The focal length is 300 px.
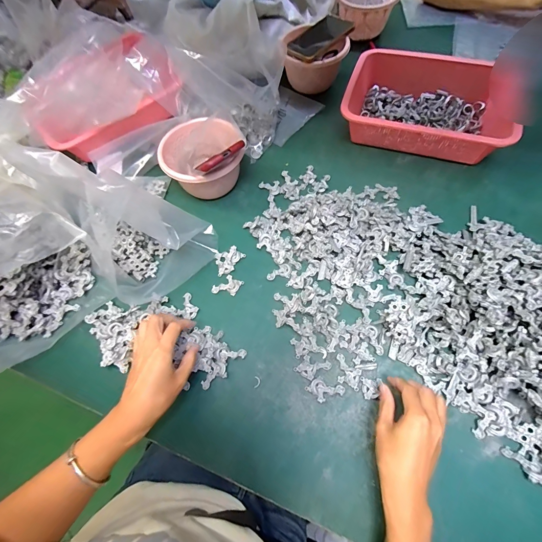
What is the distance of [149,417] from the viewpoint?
32.5 centimetres

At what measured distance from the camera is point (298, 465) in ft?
1.215

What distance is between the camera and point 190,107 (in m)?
0.610

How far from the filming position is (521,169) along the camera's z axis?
1.811 ft

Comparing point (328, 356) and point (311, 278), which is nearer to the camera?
point (328, 356)

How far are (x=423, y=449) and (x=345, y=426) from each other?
103mm

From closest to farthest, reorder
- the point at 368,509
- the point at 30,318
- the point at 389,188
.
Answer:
the point at 368,509
the point at 30,318
the point at 389,188

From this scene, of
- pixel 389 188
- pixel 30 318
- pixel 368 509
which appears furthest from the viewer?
pixel 389 188

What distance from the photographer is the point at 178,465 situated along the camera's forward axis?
461mm

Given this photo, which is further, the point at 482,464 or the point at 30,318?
the point at 30,318

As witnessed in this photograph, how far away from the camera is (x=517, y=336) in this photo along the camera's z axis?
15.38 inches

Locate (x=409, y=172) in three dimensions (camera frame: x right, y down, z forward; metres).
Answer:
(0.265, -0.189, 0.570)

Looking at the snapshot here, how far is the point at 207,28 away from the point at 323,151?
363mm

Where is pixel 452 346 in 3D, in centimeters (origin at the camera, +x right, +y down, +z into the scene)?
(24.9, 10.3, 40.6)

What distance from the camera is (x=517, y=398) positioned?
1.259 ft

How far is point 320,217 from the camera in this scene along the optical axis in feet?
1.605

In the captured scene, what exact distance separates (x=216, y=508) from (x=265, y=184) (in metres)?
0.525

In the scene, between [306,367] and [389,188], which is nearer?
[306,367]

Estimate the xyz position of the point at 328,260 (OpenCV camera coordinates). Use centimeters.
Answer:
(9.2, -1.6, 47.4)

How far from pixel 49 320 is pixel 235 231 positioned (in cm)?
33.1

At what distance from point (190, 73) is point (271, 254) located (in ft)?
1.274

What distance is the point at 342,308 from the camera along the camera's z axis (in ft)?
1.499

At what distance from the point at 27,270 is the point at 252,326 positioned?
1.217 feet
